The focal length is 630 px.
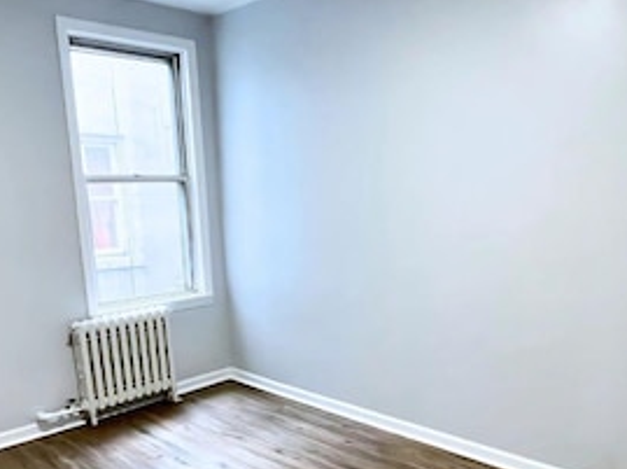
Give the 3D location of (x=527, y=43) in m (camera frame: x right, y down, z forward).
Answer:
(0.94, -0.80, 2.82)

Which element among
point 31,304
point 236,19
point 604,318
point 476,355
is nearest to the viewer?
point 604,318

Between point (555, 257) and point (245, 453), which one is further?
point (245, 453)

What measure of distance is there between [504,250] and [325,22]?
1.70 meters

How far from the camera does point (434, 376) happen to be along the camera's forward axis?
10.8ft

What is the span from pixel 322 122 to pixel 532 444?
2.15m

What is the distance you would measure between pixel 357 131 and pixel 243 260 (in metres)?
1.39

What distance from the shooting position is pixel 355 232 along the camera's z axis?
3673mm

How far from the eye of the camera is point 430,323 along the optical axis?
3.31 metres

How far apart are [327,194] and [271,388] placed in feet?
4.85

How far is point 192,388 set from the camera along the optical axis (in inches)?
175

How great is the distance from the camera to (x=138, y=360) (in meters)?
4.05

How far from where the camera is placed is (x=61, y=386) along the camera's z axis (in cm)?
380

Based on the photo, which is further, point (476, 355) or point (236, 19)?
point (236, 19)

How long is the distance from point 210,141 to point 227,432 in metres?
2.04

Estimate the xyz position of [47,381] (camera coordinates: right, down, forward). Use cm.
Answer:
(-156, 90, 374)

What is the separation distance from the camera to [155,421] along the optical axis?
388 centimetres

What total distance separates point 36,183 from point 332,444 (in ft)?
7.28

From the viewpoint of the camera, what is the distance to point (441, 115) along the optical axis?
319cm

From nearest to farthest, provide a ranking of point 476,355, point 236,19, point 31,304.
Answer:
point 476,355 → point 31,304 → point 236,19

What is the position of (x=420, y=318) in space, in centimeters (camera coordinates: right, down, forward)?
(59, 48, 336)

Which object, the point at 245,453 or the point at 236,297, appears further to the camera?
the point at 236,297

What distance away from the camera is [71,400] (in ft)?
12.6
